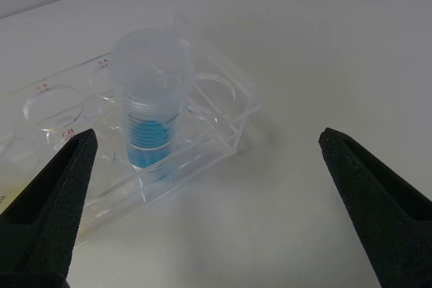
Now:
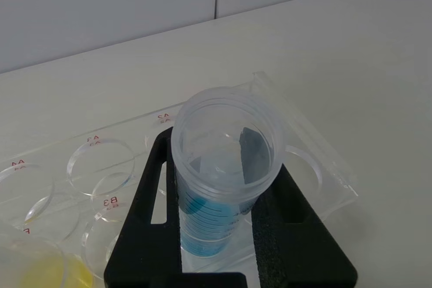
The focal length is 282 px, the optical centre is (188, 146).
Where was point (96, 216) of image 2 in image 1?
[55, 147]
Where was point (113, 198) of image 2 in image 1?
[70, 130]
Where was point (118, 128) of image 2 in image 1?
[66, 76]
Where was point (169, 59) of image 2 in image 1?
[106, 10]
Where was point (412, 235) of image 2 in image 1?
hidden
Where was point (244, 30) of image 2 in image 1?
out of view
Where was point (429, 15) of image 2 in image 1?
out of view
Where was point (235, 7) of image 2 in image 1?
out of view
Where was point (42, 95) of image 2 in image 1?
out of view
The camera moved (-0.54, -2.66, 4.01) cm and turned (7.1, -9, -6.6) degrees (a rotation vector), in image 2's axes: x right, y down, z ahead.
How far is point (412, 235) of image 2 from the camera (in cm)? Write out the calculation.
Same point in image 1: hidden, so can't triangulate
Depth: about 18.1 cm
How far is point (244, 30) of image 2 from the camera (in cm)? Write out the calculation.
Same point in image 1: out of view, so can't triangulate
Depth: about 32.0 cm
